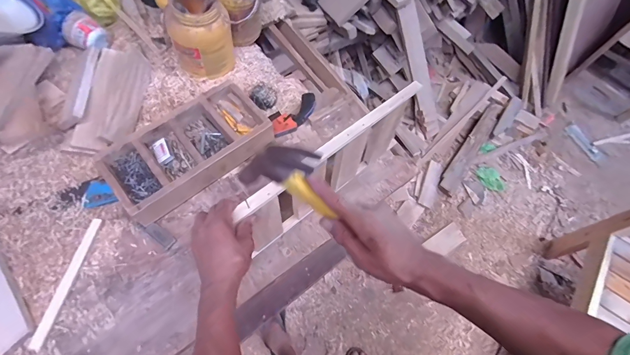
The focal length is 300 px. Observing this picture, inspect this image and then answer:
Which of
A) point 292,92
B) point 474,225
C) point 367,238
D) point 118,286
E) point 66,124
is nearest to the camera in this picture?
point 367,238

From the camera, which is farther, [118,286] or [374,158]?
[374,158]

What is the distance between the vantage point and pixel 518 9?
5.627ft

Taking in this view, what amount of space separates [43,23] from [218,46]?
45.4 cm

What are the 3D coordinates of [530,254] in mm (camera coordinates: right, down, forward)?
(1121, 399, 1583)

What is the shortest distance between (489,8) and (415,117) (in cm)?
70.1

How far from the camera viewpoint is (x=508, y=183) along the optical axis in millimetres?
1712

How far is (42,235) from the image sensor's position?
2.231ft

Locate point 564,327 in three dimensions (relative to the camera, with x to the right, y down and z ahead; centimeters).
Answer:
(26.8, 16.1, 32.8)

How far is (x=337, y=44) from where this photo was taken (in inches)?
55.81

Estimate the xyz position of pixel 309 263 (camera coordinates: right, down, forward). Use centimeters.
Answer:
(-1.8, 30.8, 109.0)

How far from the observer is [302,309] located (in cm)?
136.7

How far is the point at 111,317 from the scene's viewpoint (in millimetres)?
630

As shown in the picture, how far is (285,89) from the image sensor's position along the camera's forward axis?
0.955m

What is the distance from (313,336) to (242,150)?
0.971 metres

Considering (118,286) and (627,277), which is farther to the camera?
(627,277)

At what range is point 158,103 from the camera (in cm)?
84.7

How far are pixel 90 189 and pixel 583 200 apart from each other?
239.0 cm

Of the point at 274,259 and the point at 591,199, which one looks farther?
the point at 591,199

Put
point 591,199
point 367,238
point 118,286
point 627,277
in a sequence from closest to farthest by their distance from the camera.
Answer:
1. point 367,238
2. point 118,286
3. point 627,277
4. point 591,199

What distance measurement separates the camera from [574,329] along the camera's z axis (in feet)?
1.072

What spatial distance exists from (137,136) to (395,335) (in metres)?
1.279

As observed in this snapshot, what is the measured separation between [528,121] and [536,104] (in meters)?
0.223
